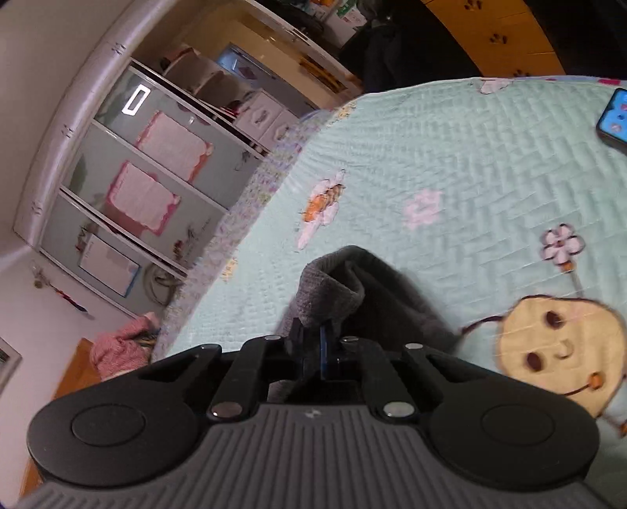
[request] quick check: point (x=141, y=300) or point (x=114, y=58) closer to cam?
[reply] point (x=114, y=58)
[request] Find the real distance, not the image one, between point (x=328, y=355) and point (x=501, y=273). Answer in feet.
[reply] 0.4 feet
[request] Measure point (x=83, y=361) to point (x=114, y=58), straight line. Answer in feet.
[reply] 8.0 feet
